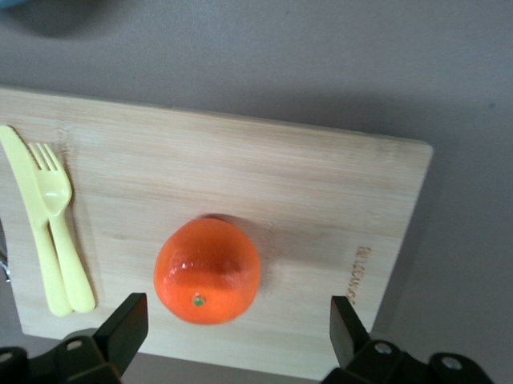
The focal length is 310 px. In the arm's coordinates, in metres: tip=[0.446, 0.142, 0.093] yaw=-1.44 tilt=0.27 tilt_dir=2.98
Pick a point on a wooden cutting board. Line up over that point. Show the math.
Wooden cutting board: pixel (323, 198)
Where the gripper would land: (248, 264)
Error right in the picture ≈ 0.052 m
Error up in the picture ≈ 0.033 m
Picture right, in the arm's axes = (cos(yaw), sin(yaw)) = (cos(-1.44), sin(-1.44)) = (0.130, -0.991)
Picture up, in the arm's axes = (-sin(yaw), cos(yaw)) = (0.991, 0.130)
Move = error right * picture right + error up * picture up = 0.052 * (0.130, -0.991) + 0.033 * (0.991, 0.130) = (0.039, -0.047) m
Goal = tip + move = (0.446, 0.142) + (0.039, -0.047) = (0.485, 0.095) m
Distance to move = sqrt(0.039^2 + (-0.047)^2) = 0.061 m
Lined up before moving (within 0.02 m)? 0.061 >= 0.02, so no
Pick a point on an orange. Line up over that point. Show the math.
Orange: pixel (207, 266)
Where the gripper would land: (248, 264)
Error right in the picture ≈ -0.026 m
Error up in the picture ≈ 0.005 m
Picture right, in the arm's axes = (cos(yaw), sin(yaw)) = (cos(-1.44), sin(-1.44)) = (0.130, -0.991)
Picture up, in the arm's axes = (-sin(yaw), cos(yaw)) = (0.991, 0.130)
Move = error right * picture right + error up * picture up = -0.026 * (0.130, -0.991) + 0.005 * (0.991, 0.130) = (0.002, 0.026) m
Goal = tip + move = (0.446, 0.142) + (0.002, 0.026) = (0.448, 0.168) m
Distance to move = sqrt(0.002^2 + 0.026^2) = 0.026 m
Lined up before moving (within 0.02 m)? 0.026 >= 0.02, so no
